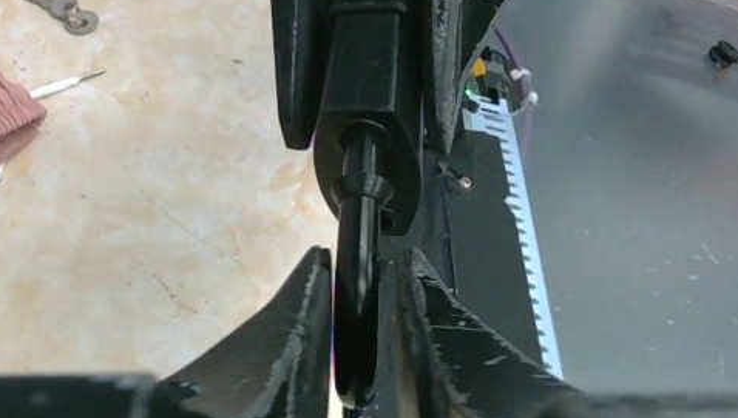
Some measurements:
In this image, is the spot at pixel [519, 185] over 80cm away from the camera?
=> No.
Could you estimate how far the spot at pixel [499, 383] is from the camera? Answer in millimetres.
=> I'd estimate 77mm.
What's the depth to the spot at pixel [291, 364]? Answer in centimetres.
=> 8.4cm from the camera.
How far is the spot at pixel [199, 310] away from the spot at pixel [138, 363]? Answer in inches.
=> It comes to 1.7in.
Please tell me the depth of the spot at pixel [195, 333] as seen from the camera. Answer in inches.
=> It's 13.8in away.
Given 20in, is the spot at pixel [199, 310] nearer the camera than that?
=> Yes.
